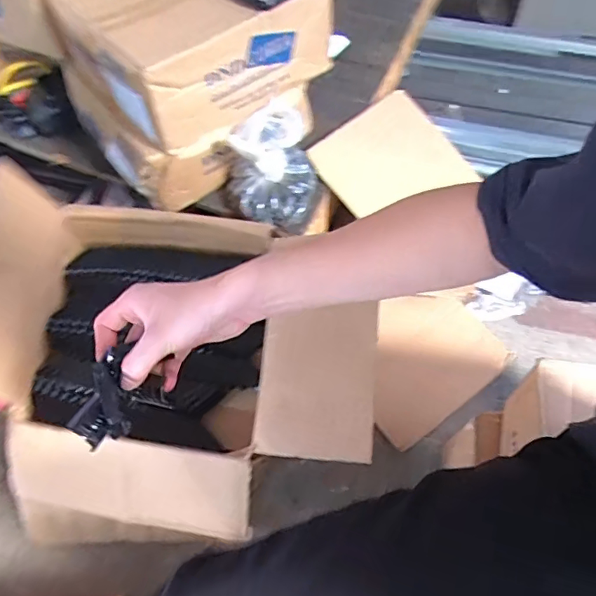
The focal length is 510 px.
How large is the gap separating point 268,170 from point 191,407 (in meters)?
0.38

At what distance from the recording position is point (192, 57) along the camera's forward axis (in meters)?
0.67

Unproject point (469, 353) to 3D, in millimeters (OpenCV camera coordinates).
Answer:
(283, 91, 840)

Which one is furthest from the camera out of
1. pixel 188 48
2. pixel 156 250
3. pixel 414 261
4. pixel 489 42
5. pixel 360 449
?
pixel 489 42

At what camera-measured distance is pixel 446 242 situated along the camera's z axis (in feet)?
1.28

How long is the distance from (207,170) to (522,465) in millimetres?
625

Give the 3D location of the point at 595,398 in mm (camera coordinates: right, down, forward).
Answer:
(327, 110, 558)

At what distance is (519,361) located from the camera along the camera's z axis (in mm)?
850

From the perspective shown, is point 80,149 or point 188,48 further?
point 80,149

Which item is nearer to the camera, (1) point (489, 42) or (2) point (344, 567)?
(2) point (344, 567)

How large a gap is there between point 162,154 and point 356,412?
18.31 inches

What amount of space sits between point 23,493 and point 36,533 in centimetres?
7.6

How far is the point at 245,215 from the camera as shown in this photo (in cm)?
80.5

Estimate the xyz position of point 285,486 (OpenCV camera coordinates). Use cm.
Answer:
(-1.9, 27.8, 75.1)

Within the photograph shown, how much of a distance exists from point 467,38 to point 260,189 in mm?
827

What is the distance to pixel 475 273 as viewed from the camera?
1.333ft

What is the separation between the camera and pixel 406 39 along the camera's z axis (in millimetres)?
1136

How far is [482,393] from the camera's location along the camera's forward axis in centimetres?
82.5

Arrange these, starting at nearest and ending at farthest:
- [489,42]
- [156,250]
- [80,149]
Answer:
[156,250] < [80,149] < [489,42]

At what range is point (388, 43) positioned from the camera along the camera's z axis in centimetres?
106.6

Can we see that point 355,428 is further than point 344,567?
Yes

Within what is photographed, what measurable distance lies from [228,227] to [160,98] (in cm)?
19.0

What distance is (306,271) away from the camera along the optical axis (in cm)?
39.8
